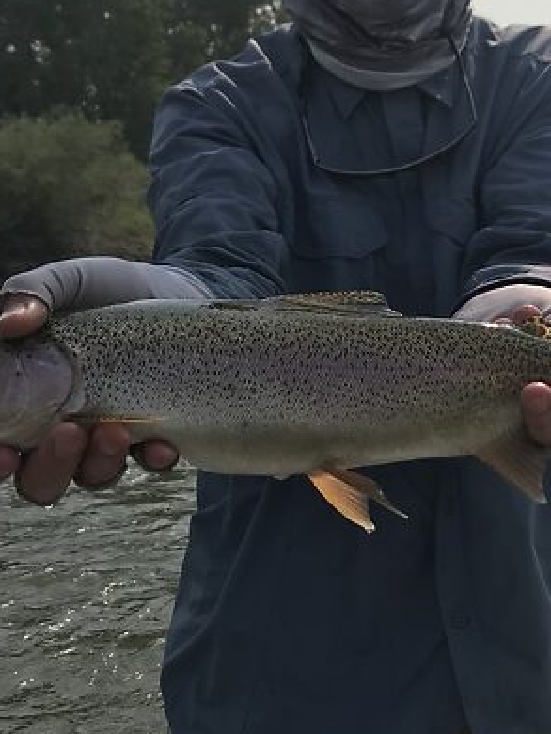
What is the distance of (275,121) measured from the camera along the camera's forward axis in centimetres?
308

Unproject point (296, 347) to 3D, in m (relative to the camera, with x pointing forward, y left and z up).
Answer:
(3.03, -0.05, 0.05)

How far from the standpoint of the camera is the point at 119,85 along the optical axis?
68.2 metres

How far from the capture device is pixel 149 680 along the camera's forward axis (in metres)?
10.6

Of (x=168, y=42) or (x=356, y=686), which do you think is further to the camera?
(x=168, y=42)

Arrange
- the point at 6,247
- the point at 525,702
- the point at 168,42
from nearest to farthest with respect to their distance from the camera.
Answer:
the point at 525,702 → the point at 6,247 → the point at 168,42

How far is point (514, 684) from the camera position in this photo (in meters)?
2.72

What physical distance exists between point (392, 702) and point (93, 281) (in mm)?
1131

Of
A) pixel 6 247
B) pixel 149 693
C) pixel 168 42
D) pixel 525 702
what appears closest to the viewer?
pixel 525 702

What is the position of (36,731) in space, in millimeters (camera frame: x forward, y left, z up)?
(9607, 1686, -2568)

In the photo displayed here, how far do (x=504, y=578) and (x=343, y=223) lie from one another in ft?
2.89

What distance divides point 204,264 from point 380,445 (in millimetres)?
583

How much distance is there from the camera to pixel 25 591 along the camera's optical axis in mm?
12907

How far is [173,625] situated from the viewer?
309cm

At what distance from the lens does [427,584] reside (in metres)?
2.81

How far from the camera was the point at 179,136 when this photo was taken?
304cm

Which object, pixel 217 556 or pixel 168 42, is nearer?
pixel 217 556

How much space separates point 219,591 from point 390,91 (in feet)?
3.99

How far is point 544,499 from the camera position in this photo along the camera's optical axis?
8.93ft

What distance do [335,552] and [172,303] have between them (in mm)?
656

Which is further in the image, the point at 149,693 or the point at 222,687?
the point at 149,693

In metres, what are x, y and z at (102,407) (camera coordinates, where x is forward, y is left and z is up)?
(3.00, 0.39, -0.09)

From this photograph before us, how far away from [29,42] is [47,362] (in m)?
69.0
